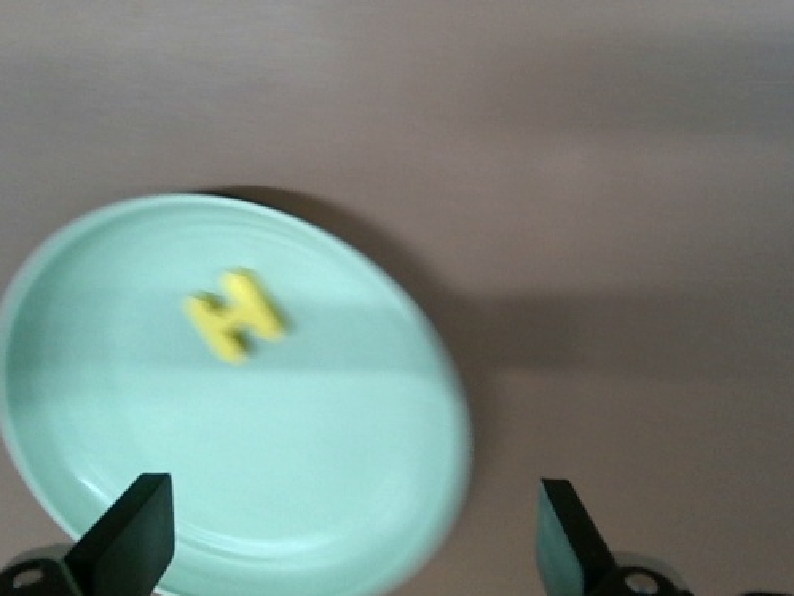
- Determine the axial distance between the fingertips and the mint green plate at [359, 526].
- Roughly 11.1 centimeters ahead of the tips.
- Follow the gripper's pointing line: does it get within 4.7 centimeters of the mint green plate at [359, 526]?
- No.
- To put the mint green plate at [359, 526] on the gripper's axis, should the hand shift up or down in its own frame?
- Shift down.
